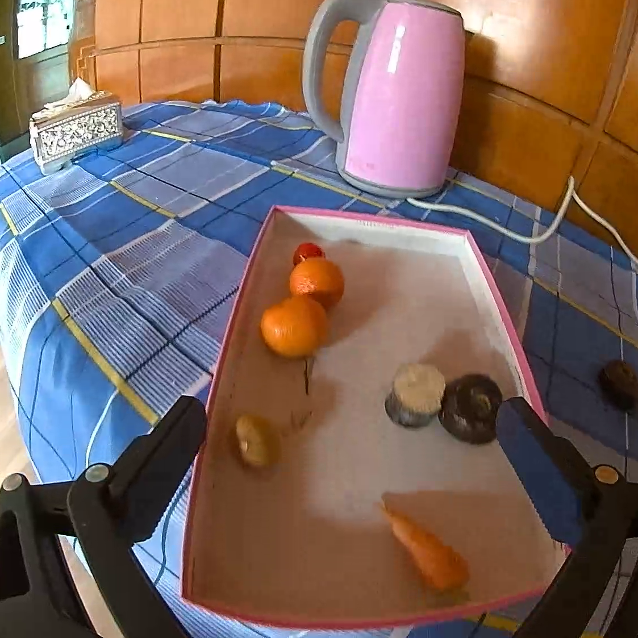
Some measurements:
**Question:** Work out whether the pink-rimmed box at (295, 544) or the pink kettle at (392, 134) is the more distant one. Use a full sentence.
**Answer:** Of the two, the pink-rimmed box at (295, 544) and the pink kettle at (392, 134), the farther is the pink kettle.

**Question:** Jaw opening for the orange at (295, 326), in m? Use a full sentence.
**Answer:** The breadth of the orange at (295, 326) is about 0.041 metres.

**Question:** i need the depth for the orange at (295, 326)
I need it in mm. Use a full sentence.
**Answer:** In camera coordinates, the orange at (295, 326) has a depth of 204 millimetres.

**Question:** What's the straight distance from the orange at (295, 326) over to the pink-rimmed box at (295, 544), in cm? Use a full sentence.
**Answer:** The orange at (295, 326) and the pink-rimmed box at (295, 544) sit about 12.3 centimetres from each other.

